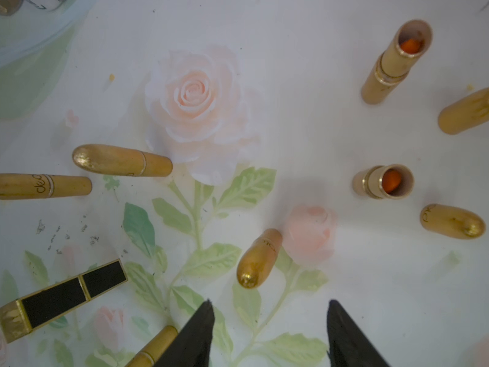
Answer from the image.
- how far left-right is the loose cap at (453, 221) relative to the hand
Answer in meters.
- Right 0.110 m.
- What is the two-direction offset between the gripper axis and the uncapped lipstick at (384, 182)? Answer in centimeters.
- Right 5.9 cm, up 4.4 cm.
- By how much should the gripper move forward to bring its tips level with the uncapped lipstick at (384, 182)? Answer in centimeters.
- Approx. 3.5 cm.
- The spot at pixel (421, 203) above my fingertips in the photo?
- Yes.
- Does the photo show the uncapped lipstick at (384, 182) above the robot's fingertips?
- Yes.
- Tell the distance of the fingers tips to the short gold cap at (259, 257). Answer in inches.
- Approx. 1.1 in.
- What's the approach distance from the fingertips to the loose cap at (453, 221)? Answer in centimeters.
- Approx. 4.2 cm.
